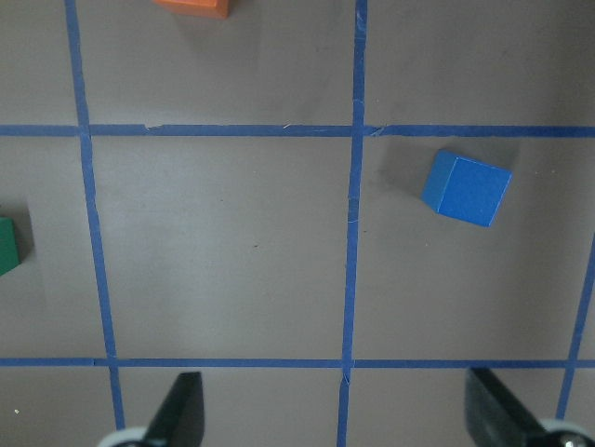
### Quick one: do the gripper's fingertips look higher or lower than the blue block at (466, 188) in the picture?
lower

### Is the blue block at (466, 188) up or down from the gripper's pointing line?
up

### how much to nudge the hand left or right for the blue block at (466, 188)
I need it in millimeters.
122 mm to the right

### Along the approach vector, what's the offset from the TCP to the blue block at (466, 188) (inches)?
~7.8 in

